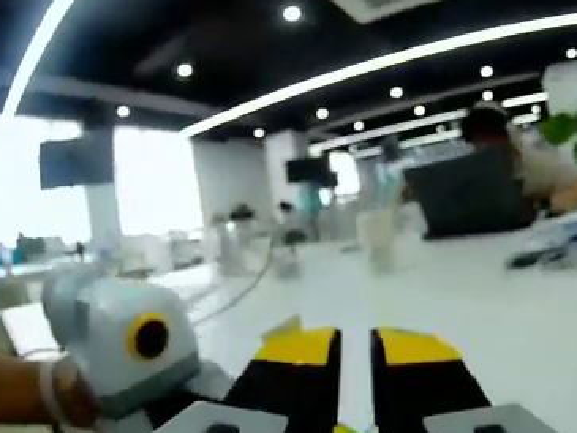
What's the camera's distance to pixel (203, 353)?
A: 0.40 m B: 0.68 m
A
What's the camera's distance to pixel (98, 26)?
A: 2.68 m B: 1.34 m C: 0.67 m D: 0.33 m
A
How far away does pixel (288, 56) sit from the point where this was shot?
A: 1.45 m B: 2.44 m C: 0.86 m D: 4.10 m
D
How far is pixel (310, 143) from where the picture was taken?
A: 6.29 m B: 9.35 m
A
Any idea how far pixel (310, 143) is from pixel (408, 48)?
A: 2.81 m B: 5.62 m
A
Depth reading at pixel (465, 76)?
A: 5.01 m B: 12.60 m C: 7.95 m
A
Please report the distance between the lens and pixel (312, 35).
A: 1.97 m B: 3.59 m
B
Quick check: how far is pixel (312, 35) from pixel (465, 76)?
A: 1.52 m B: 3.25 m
B
